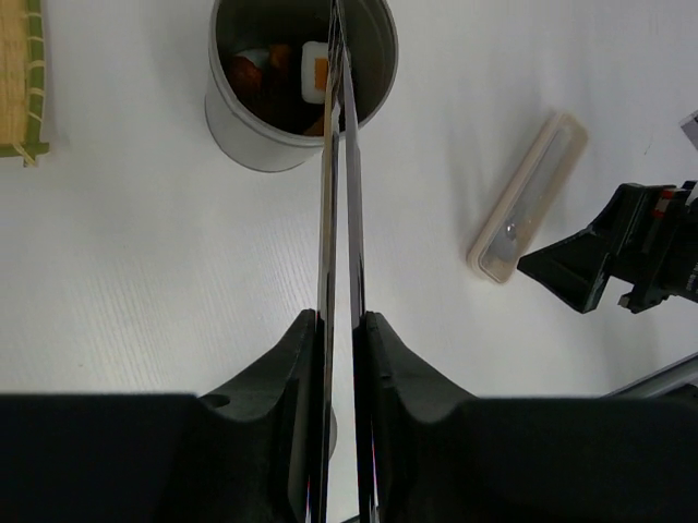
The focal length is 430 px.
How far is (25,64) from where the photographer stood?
0.303m

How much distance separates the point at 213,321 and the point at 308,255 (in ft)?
0.337

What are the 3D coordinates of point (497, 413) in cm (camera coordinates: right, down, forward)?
(1.2, 1.2, 3.4)

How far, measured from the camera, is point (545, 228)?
485mm

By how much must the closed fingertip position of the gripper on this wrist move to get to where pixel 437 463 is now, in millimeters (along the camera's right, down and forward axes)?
(12, 3, -101)

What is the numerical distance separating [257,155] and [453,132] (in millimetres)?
215

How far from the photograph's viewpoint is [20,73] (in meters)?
0.303

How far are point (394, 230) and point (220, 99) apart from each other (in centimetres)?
21.0

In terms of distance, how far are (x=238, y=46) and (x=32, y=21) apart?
14.3 cm

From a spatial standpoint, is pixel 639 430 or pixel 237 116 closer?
pixel 639 430

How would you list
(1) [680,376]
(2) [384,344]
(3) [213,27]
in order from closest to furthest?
(2) [384,344]
(3) [213,27]
(1) [680,376]

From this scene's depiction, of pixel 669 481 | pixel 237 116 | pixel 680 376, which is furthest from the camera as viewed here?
pixel 680 376

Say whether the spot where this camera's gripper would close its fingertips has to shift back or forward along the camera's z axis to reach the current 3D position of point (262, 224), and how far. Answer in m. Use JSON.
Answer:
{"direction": "forward", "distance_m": 0.228}

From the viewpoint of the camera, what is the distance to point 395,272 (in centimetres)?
42.6

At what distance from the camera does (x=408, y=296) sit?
0.434 meters

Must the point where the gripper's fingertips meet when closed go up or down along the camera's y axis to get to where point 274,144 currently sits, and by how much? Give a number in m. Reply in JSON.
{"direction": "up", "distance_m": 0.093}

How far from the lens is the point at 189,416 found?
0.037 metres

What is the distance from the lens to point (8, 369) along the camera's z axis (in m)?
0.324

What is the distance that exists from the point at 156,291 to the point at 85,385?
9.4 centimetres

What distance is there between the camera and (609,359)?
1.775 ft

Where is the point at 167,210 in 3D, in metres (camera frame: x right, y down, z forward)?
(-0.152, -0.045, 0.350)

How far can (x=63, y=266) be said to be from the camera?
0.329 metres

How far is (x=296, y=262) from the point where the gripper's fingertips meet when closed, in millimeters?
248

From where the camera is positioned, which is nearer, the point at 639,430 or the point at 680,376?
the point at 639,430

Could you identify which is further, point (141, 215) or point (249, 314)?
point (249, 314)

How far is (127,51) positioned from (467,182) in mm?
328

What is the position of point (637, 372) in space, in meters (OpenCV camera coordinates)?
(0.383, 0.143, 0.562)
